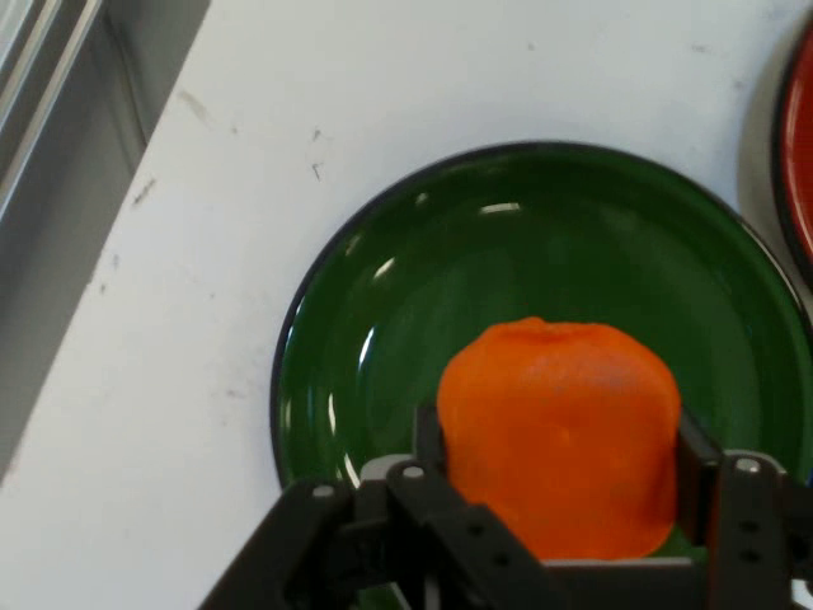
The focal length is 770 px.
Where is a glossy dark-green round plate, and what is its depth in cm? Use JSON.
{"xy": [381, 318], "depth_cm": 35.5}
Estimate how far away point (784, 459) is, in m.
0.303
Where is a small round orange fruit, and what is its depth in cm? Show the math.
Location: (559, 431)
Opposite edges: (443, 439), (676, 439)
Size in pixels = 676 - 443 = 233 px
Real size ≈ 4.9 cm
Depth = focal length * real size / size in pixels = 770 * 4.9 / 233 = 16.2 cm
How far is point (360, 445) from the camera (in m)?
0.349
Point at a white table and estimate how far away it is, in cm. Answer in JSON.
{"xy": [254, 153], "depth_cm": 39.8}
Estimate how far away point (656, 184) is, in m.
0.323
